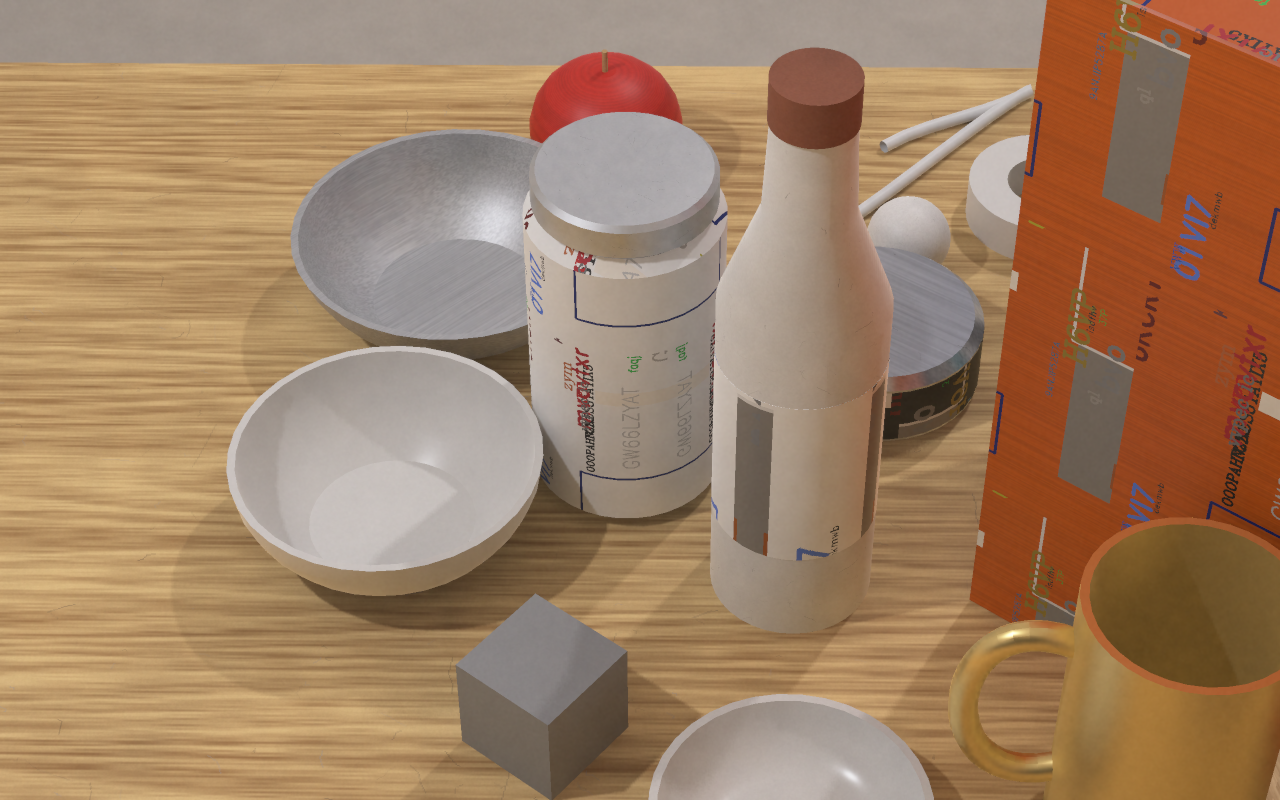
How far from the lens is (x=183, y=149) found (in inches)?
44.60

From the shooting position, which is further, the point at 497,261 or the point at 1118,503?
the point at 497,261

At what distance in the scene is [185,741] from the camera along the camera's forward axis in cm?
89.3

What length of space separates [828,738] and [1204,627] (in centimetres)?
13.4

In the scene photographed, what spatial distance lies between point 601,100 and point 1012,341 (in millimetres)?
281

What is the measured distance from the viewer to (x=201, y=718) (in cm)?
90.1

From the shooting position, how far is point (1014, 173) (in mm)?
1095

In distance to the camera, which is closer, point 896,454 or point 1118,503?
point 1118,503

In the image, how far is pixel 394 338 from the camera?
989 millimetres

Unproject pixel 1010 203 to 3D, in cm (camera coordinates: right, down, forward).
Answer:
(15.7, -8.3, 107.3)

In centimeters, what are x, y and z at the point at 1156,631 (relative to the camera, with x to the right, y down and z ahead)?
(17.3, 7.8, 84.7)

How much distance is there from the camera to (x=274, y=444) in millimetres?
967

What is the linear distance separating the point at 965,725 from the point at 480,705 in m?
0.166

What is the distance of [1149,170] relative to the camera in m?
0.762

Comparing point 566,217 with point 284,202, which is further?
point 284,202

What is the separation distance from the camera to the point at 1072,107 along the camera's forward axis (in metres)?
0.768

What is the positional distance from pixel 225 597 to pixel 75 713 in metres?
0.072
